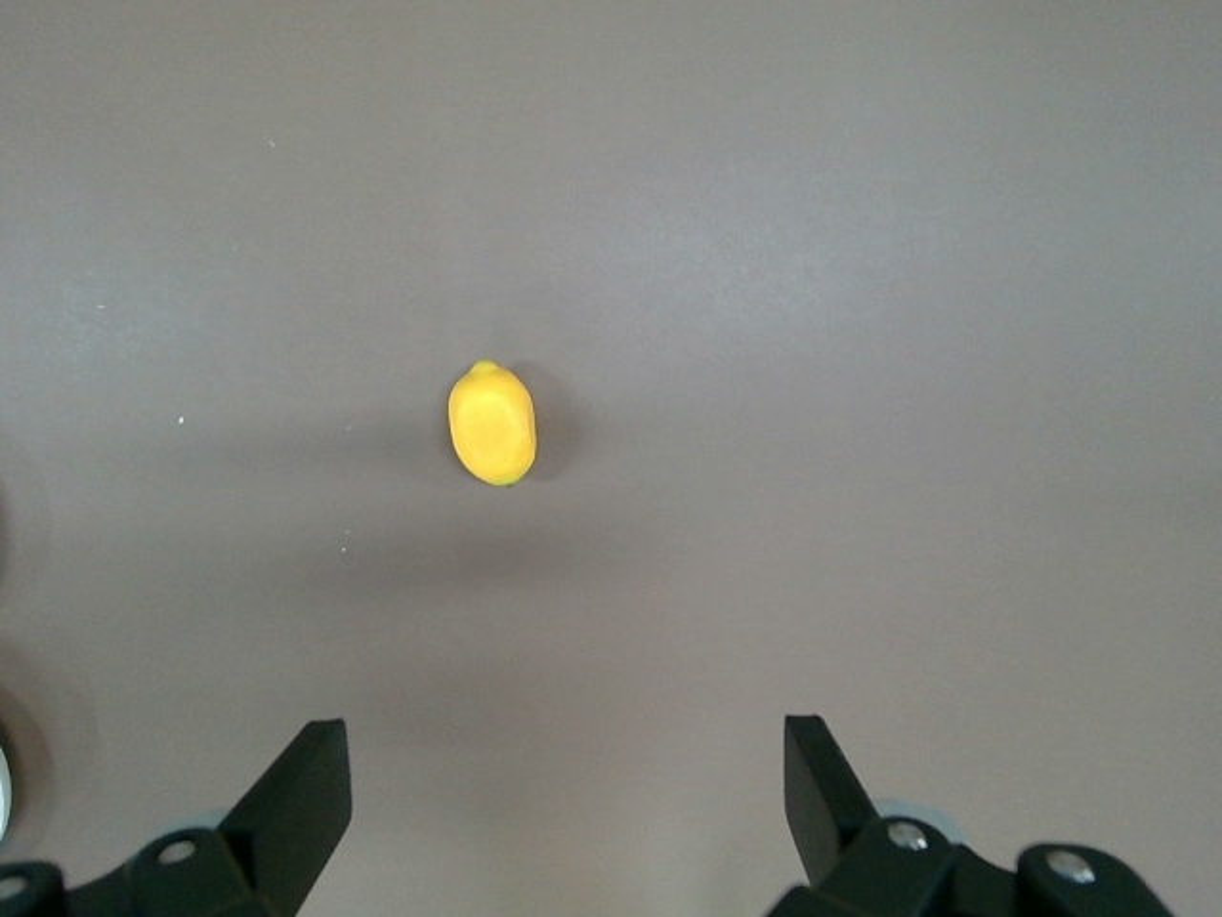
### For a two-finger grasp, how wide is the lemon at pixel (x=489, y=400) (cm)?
5.9 cm

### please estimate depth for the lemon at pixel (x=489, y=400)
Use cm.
51.5 cm

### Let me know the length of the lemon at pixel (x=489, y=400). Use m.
0.088 m

